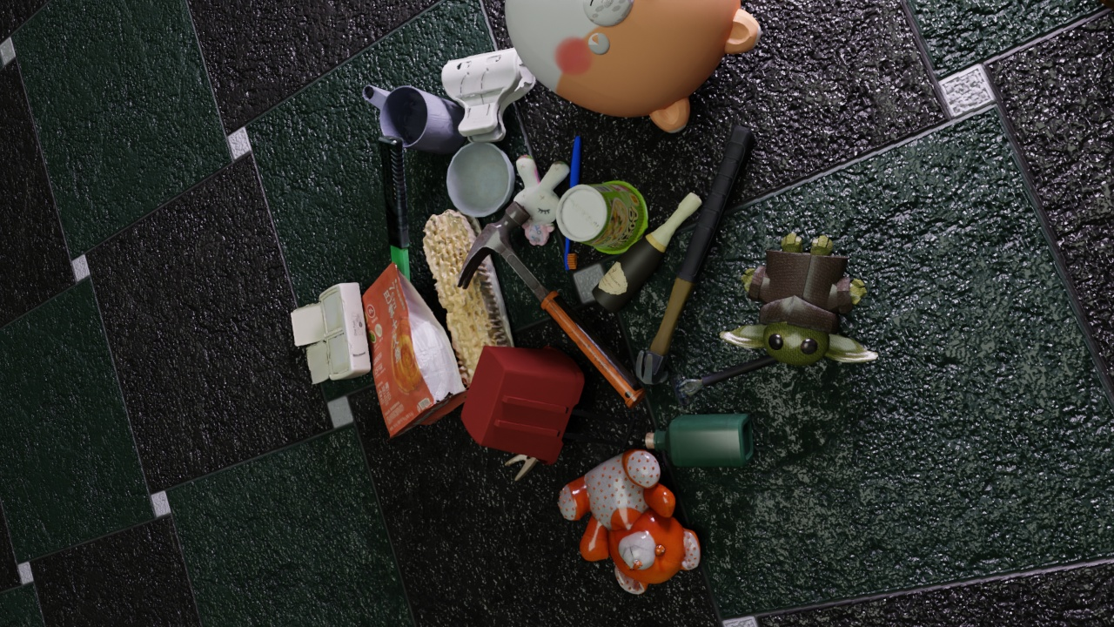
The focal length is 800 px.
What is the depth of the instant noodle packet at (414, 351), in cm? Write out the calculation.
Edge pixels: (382, 272), (432, 423)
Actual size ~ 23.3 cm
Apparent size = sqrt((432 - 382)**2 + (423 - 272)**2) = 159 px
Depth = focal length * actual size / apparent size = 800 * 23.3 / 159 = 117.2 cm
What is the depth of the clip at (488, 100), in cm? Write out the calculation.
Edge pixels: (441, 82), (536, 82)
Actual size ~ 12.9 cm
Apparent size = 536 - 441 = 95 px
Depth = focal length * actual size / apparent size = 800 * 12.9 / 95 = 108.6 cm
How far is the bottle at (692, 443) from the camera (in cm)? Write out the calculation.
Edge pixels: (645, 442), (752, 440)
Actual size ~ 13.6 cm
Apparent size = sqrt((752 - 645)**2 + (442 - 440)**2) = 107 px
Depth = focal length * actual size / apparent size = 800 * 13.6 / 107 = 101.7 cm
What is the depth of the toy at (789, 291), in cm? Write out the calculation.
Edge pixels: (720, 333), (877, 356)
Actual size ~ 18.6 cm
Apparent size = sqrt((877 - 720)**2 + (356 - 333)**2) = 159 px
Depth = focal length * actual size / apparent size = 800 * 18.6 / 159 = 93.6 cm
